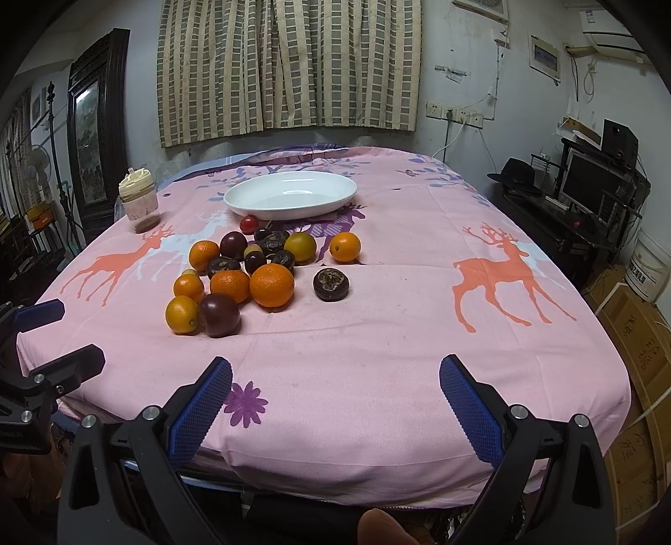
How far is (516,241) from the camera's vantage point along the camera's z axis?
367 mm

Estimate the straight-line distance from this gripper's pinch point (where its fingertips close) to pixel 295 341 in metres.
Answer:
0.089

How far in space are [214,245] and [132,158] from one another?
1.732 m

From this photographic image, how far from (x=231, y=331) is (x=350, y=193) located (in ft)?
1.134

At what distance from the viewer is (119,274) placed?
302 millimetres

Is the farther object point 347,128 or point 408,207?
point 347,128

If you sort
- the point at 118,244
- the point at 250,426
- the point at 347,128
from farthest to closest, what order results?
the point at 347,128 > the point at 118,244 > the point at 250,426

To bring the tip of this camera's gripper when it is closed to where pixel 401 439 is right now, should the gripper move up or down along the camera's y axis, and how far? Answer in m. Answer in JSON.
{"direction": "down", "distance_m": 0.064}

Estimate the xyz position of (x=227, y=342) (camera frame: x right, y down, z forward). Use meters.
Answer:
(-0.095, 0.049, 0.206)

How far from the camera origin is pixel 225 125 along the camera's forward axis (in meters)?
1.047

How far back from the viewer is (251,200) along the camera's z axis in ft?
1.624

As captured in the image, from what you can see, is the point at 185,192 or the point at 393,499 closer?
the point at 393,499

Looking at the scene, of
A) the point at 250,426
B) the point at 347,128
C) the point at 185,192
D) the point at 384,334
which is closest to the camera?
the point at 250,426

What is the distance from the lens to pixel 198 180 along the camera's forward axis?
0.660m

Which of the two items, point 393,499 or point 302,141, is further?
point 302,141

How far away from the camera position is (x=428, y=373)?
18.1cm

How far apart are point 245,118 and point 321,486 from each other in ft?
4.493

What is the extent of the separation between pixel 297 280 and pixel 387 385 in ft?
0.534

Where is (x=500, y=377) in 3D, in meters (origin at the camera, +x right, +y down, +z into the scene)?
(0.133, 0.074, 0.171)

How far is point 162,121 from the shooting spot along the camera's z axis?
1.017 m

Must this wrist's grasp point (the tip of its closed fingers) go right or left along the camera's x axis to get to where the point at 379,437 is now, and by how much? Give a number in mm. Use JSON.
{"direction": "right", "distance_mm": 26}

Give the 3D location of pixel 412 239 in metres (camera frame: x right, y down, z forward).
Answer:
(0.112, -0.069, 0.369)

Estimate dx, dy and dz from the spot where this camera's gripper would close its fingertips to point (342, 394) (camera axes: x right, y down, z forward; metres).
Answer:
(0.003, 0.039, 0.039)

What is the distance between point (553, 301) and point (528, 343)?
4.07 inches

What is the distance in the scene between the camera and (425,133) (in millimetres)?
1158

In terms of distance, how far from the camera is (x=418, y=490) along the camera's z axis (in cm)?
14.0

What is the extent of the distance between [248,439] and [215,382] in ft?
0.264
